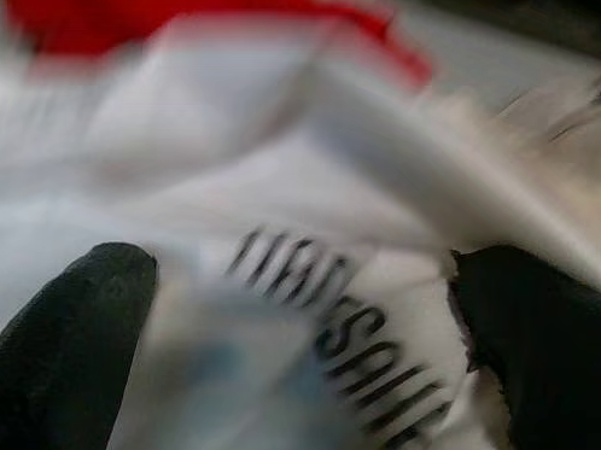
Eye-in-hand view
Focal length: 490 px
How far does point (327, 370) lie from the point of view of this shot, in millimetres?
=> Roughly 93 millimetres.
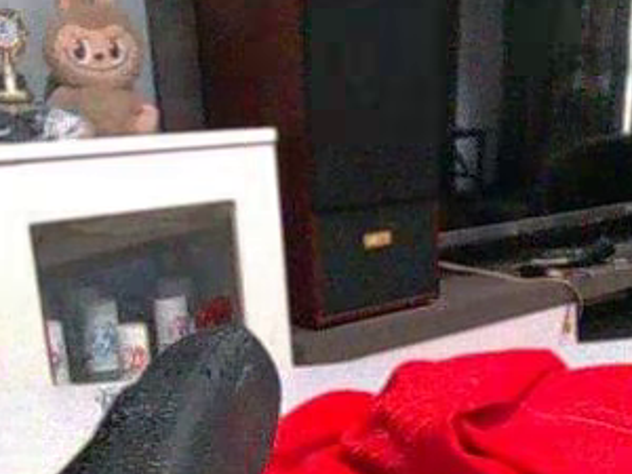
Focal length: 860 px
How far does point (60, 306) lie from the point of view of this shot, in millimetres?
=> Roughly 1004 millimetres.
